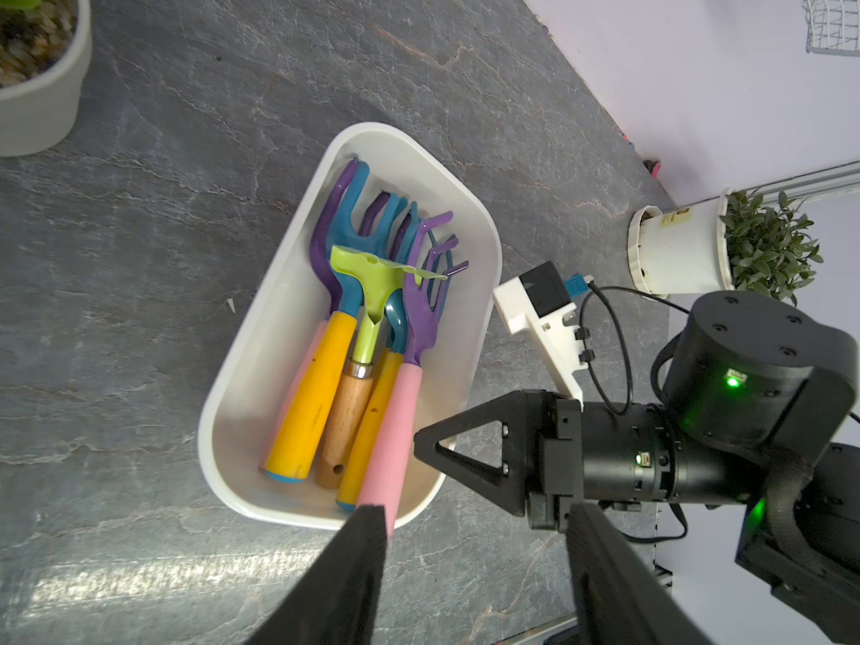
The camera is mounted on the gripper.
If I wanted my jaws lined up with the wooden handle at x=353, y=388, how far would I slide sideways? 8 centimetres left
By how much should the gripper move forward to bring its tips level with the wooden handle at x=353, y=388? around 14 centimetres
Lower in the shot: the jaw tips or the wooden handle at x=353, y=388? the jaw tips
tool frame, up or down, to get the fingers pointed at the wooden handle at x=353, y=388 down
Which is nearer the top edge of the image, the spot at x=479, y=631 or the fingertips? the fingertips
